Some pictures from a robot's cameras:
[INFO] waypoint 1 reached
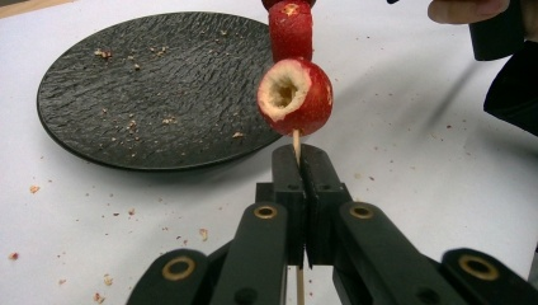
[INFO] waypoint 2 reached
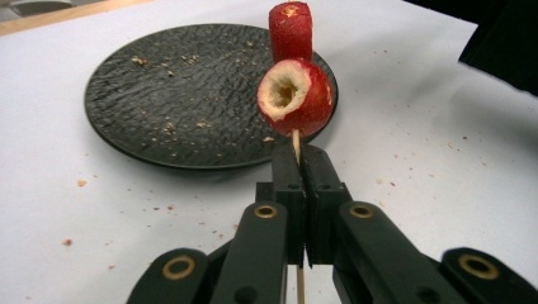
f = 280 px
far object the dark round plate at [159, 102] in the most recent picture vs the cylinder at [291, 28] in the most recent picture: The dark round plate
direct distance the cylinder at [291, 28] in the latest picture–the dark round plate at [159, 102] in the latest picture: 16.4 centimetres
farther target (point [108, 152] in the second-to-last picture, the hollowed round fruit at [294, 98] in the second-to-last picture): Point [108, 152] in the second-to-last picture
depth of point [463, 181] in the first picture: 19.2 centimetres
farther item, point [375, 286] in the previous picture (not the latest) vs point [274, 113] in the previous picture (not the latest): Point [274, 113] in the previous picture (not the latest)
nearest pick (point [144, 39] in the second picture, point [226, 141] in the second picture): Point [226, 141] in the second picture
